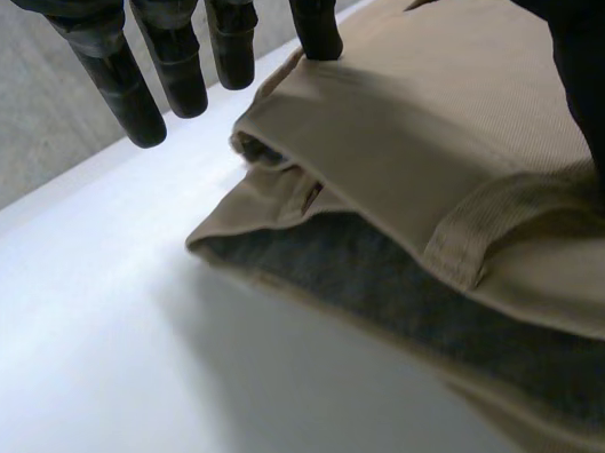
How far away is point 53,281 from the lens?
0.39m

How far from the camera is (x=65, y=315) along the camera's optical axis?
348 millimetres

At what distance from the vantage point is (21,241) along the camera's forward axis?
0.46m

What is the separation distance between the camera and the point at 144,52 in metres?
0.60

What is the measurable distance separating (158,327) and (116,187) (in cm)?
23.4

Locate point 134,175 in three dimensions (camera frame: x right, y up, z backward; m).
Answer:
(-0.183, 0.055, -0.499)

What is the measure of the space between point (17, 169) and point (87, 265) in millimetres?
242

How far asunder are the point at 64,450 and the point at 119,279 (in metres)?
0.14

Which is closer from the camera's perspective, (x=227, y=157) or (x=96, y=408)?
(x=96, y=408)

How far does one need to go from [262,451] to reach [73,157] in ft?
1.60

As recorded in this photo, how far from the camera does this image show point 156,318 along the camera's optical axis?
0.32 metres

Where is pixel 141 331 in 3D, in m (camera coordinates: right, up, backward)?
(-0.111, -0.073, -0.312)

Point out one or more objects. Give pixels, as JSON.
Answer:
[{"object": "cloth", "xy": [435, 141]}]

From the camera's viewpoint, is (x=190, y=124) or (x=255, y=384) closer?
(x=255, y=384)

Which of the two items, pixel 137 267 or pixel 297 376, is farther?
pixel 137 267

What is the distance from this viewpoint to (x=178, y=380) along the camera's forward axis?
10.62 inches

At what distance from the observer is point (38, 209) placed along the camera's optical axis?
508mm

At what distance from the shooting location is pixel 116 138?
60.0 cm
